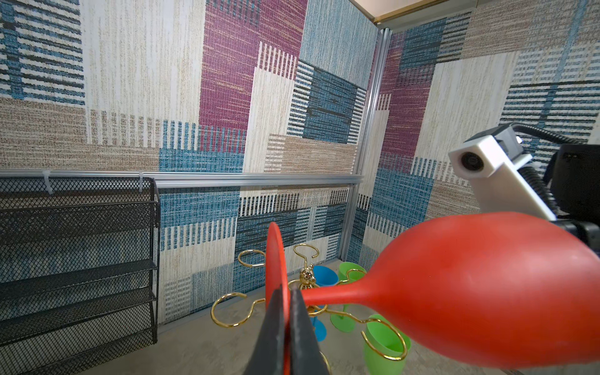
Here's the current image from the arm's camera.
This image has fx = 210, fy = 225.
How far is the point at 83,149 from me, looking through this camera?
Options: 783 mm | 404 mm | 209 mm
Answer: 404 mm
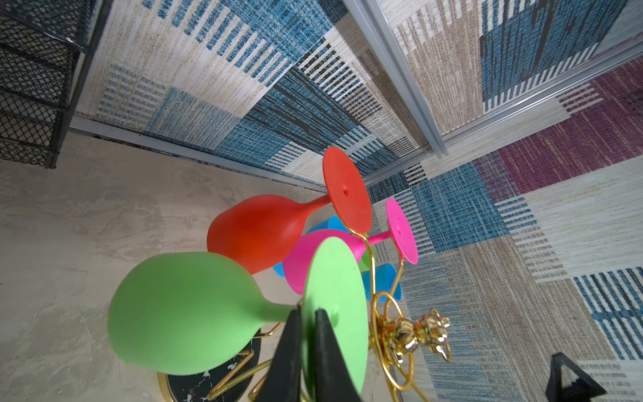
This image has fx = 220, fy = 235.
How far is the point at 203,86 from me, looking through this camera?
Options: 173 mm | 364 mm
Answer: 364 mm
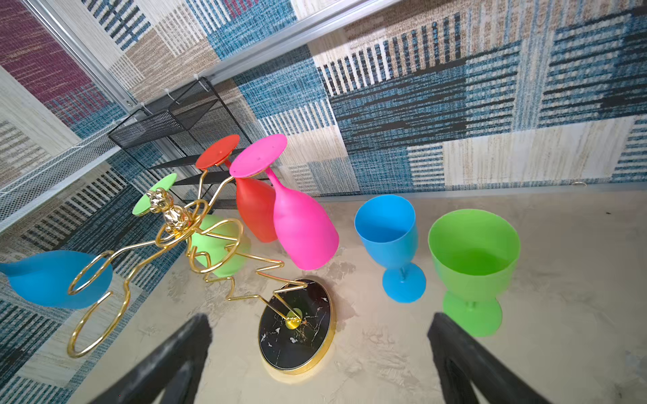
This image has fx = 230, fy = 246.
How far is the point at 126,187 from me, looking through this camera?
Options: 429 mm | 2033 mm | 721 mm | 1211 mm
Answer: 721 mm
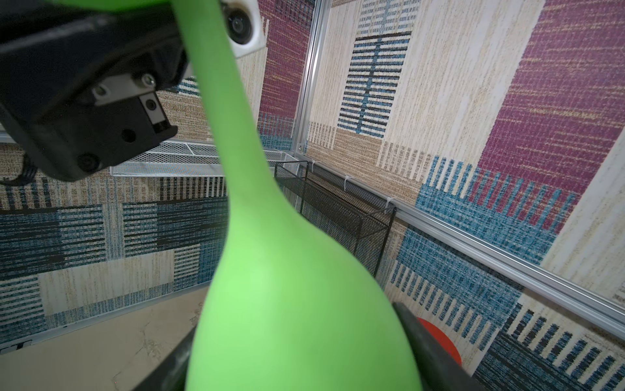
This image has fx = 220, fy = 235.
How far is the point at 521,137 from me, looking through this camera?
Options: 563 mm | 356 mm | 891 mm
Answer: 356 mm
